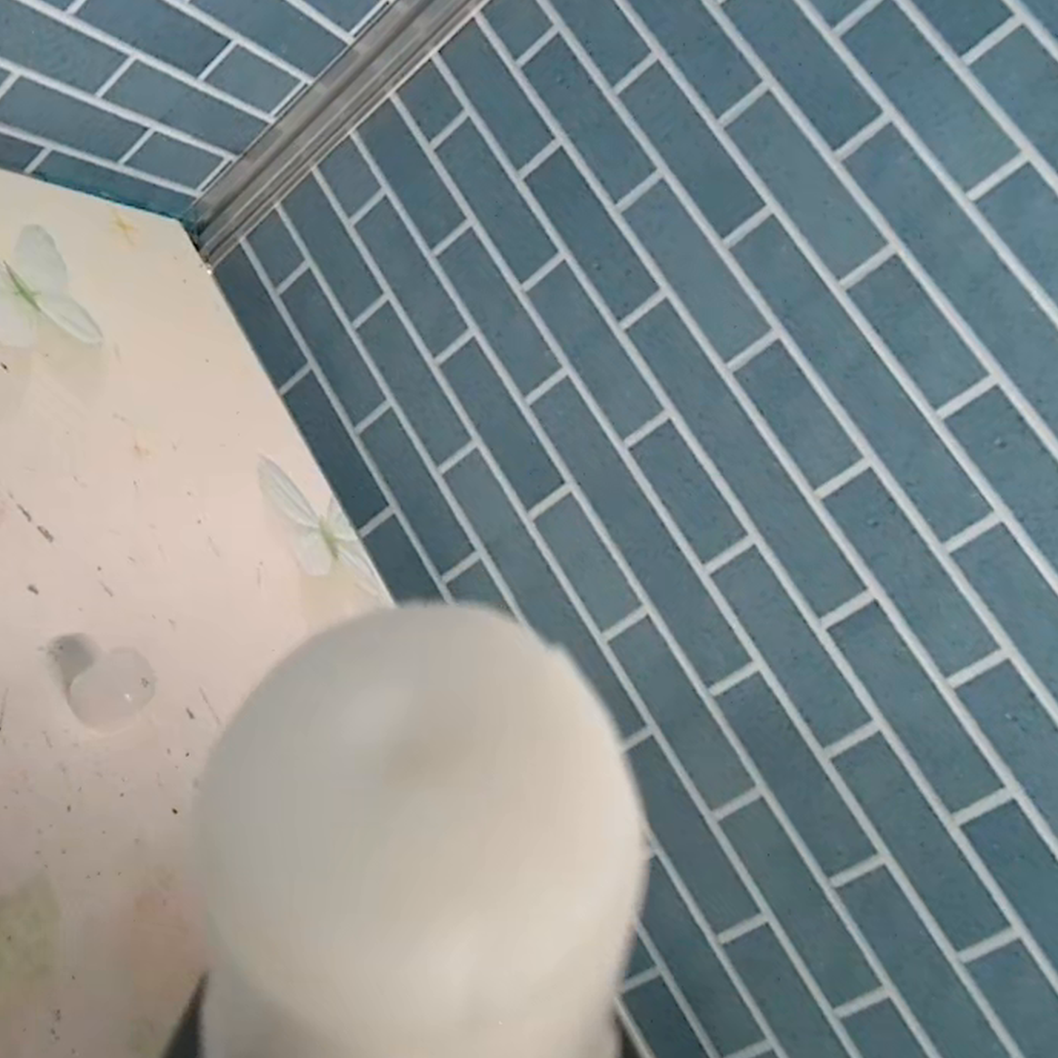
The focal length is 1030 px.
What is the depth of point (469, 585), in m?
0.748
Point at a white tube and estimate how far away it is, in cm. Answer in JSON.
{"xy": [352, 763], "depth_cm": 5.6}
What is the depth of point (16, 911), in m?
0.354
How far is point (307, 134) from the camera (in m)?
0.783
